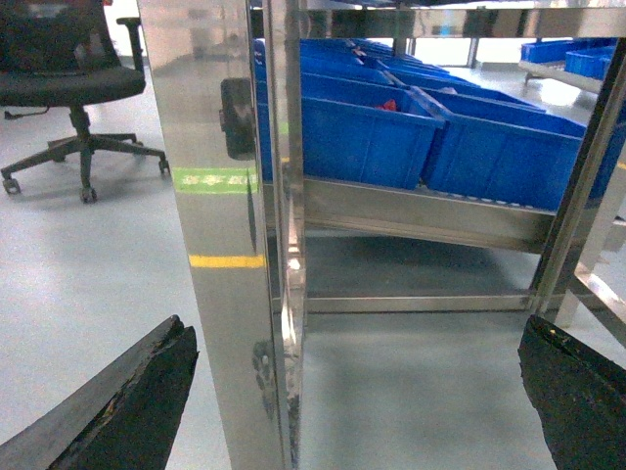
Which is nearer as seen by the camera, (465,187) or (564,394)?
(564,394)

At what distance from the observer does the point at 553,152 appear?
84.0 centimetres

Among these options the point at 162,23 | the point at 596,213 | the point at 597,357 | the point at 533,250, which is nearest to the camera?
the point at 597,357

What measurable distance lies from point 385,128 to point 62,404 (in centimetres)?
79.5

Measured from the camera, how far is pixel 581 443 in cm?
7.9

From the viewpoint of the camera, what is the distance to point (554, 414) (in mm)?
88

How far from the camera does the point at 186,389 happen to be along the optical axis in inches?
3.81

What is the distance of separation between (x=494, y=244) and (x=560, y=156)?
23.3 cm

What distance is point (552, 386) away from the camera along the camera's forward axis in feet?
0.287

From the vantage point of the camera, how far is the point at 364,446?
0.665m

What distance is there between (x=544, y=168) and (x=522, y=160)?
5.8cm

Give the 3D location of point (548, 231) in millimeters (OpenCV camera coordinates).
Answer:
(512, -28, 875)

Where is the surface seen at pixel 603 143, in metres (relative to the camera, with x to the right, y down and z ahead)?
(0.508, -0.180, 0.696)

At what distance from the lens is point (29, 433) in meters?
0.064

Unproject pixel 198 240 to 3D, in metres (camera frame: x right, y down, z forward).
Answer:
(-0.052, -0.002, 0.169)

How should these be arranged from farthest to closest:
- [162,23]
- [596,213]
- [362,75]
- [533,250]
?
[362,75] → [533,250] → [596,213] → [162,23]

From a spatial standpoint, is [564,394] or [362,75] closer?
[564,394]

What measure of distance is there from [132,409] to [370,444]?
68.4 cm

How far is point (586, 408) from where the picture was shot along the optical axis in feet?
0.254

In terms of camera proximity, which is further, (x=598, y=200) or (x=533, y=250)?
(x=533, y=250)

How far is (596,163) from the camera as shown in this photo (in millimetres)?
715
